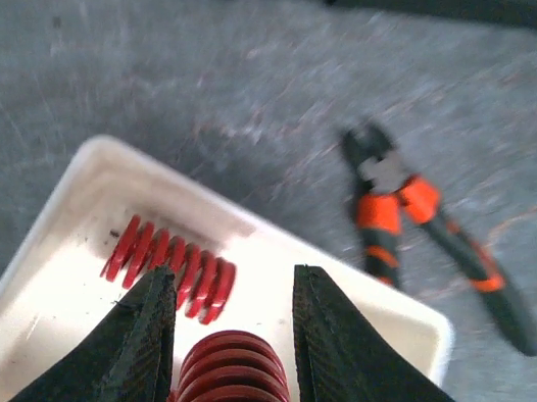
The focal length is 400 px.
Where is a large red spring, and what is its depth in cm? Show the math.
Pixel: (205, 275)
Edges: (117, 245), (226, 299)
Span in the image = √((226 − 117)² + (299 − 245)²) = 122 px
Physical span ≈ 5.1 cm
Depth = focal length × physical span / span in the image = 400 × 5.1 / 122 = 16.7 cm
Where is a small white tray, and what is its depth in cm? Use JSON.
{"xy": [51, 296], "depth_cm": 17.5}
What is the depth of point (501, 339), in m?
0.234
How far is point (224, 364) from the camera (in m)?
0.100
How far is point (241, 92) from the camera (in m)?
0.219
